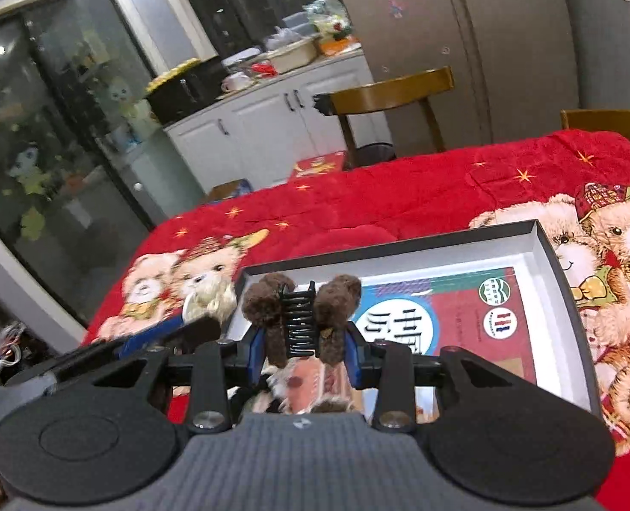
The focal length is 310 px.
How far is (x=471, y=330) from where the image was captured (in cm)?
23.9

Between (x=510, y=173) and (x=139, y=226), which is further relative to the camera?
(x=139, y=226)

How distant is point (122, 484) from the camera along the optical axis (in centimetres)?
3.3

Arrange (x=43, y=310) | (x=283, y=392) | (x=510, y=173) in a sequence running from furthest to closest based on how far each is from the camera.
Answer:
1. (x=43, y=310)
2. (x=510, y=173)
3. (x=283, y=392)

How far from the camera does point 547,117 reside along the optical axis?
985 mm

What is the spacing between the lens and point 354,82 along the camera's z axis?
1.442 meters

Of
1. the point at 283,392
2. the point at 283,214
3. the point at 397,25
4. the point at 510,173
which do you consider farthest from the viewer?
the point at 397,25

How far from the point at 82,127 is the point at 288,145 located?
124.0 cm

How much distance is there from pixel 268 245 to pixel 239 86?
159.0cm

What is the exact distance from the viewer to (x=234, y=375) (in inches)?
3.62

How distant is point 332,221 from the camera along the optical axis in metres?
0.433

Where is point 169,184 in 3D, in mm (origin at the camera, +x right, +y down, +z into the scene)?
(-1023, -501, 2043)

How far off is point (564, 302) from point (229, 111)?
1849mm

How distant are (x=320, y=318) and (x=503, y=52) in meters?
1.309

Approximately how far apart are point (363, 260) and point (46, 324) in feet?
4.962

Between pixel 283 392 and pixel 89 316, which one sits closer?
pixel 283 392

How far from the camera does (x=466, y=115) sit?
1.108m

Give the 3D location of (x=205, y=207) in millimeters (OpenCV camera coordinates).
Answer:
(-225, -98, 624)

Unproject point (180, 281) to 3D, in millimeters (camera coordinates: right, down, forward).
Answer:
(-210, 42, 468)

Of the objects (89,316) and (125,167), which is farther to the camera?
(125,167)

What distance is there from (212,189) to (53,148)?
3.761ft

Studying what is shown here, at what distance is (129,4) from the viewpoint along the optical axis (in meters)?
1.453

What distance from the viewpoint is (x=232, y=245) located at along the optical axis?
0.479 meters
